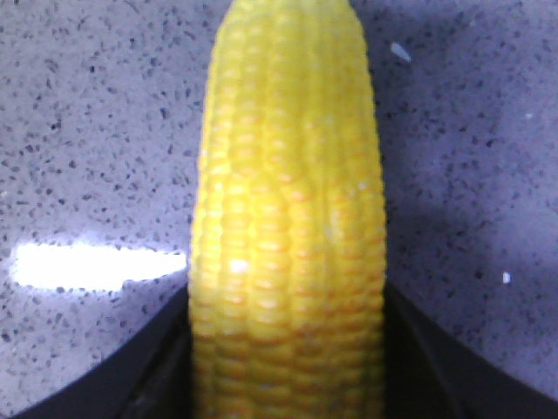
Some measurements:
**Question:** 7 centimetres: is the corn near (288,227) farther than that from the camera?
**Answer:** Yes.

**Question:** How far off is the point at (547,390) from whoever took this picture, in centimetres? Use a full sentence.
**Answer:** The estimated depth of the point at (547,390) from the camera is 14.0 centimetres.

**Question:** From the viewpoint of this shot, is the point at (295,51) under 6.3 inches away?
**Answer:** Yes.

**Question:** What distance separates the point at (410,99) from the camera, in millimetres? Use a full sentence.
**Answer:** The camera is separated from the point at (410,99) by 134 millimetres.

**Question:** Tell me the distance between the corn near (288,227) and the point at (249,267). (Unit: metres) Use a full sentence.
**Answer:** The distance separating the corn near (288,227) and the point at (249,267) is roughly 0.011 metres.

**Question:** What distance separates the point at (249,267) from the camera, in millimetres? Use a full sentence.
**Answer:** The estimated depth of the point at (249,267) from the camera is 83 millimetres.

